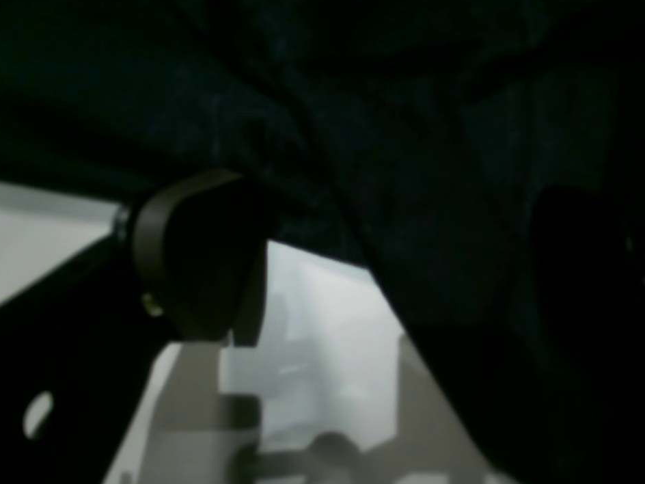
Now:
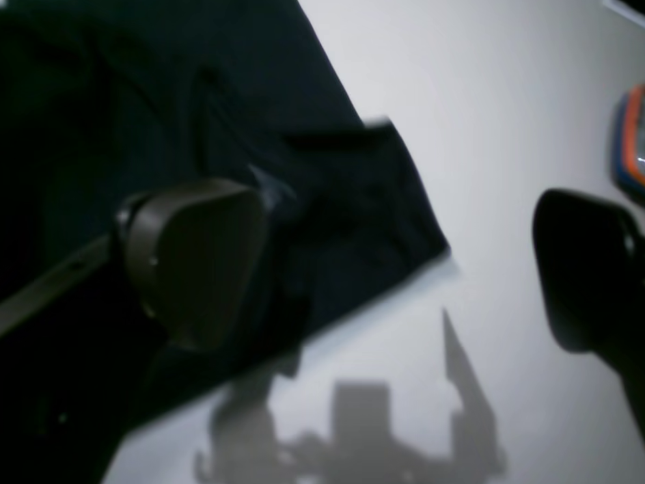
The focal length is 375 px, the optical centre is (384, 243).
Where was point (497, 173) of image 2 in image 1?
out of view
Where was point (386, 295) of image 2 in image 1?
out of view
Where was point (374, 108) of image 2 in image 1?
out of view
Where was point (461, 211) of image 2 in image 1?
out of view
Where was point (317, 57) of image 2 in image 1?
out of view
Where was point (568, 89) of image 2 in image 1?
out of view
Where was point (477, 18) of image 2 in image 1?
out of view
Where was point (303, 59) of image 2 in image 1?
out of view
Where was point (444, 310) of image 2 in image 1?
out of view
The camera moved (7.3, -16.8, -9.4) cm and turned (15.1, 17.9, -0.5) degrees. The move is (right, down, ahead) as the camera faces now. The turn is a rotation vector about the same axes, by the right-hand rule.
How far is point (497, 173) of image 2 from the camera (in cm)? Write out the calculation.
In image 1: out of view, so can't triangulate
Depth: about 36.6 cm
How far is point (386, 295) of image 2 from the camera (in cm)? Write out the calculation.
In image 1: out of view, so can't triangulate
Depth: about 29.6 cm
